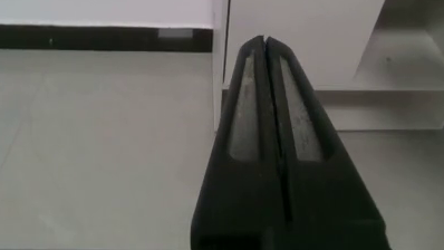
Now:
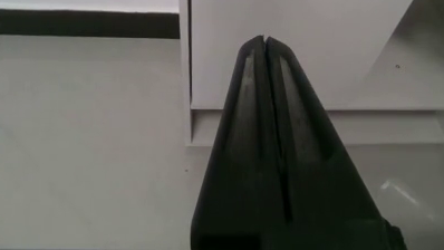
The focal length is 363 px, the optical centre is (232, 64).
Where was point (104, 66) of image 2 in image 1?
[141, 72]
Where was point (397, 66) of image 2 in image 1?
[386, 57]
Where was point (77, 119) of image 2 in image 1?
[122, 113]
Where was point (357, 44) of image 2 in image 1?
[353, 25]
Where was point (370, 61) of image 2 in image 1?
[364, 41]
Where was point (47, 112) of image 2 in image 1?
[96, 107]
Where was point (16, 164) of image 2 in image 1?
[73, 148]
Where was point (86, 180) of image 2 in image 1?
[133, 159]
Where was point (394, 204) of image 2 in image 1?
[395, 175]
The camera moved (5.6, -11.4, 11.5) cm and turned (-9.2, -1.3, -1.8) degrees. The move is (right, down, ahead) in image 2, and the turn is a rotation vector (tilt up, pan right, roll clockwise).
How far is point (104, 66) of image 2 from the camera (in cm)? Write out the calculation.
Match in image 1: (141, 72)
Lens distortion: small
Corrected for the turn = (141, 72) rotated by (9.2, 1.3, 1.8) degrees = (150, 11)
Disparity in y = 11 − 66 = -55 px
Pixels from centre = 11 − 64 = -53 px
Depth = (focal length × move down − pixels from centre × move ahead) ÷ disparity = (363 × (-11.4) − (-53) × 11.5) ÷ (-55) = (-4138.2 − (-609.5)) ÷ (-55) = -3528.7 ÷ (-55) = 64.2 cm
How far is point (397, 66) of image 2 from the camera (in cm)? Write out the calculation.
Match in image 1: (386, 57)
Lens distortion: small
Corrected for the turn = (386, 57) rotated by (9.2, 1.3, 1.8) degrees = (399, 3)
Disparity in y = 3 − 66 = -63 px
Pixels from centre = 3 − 64 = -61 px
Depth = (focal length × move down − pixels from centre × move ahead) ÷ disparity = (363 × (-11.4) − (-61) × 11.5) ÷ (-63) = (-4138.2 − (-701.5)) ÷ (-63) = -3436.7 ÷ (-63) = 54.6 cm
